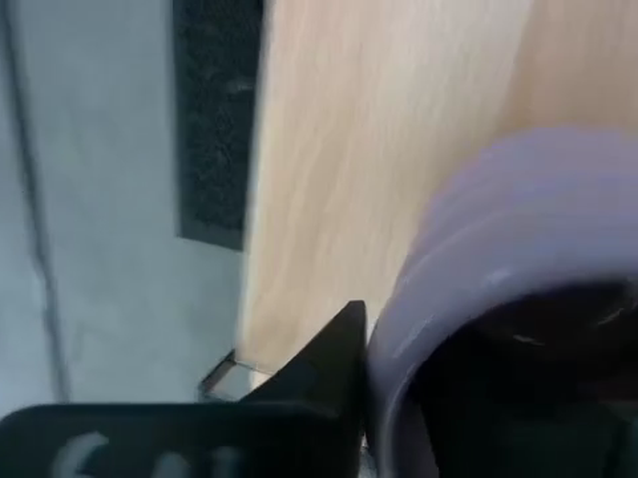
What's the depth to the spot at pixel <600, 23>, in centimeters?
12.5 cm.

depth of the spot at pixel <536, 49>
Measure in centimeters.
13.3 cm.

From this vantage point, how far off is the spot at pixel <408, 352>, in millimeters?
71 mm.

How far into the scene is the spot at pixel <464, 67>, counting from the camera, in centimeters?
14.3 cm.

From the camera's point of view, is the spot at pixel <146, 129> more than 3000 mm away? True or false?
False.

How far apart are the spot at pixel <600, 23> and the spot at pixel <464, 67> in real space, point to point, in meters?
0.041 m.

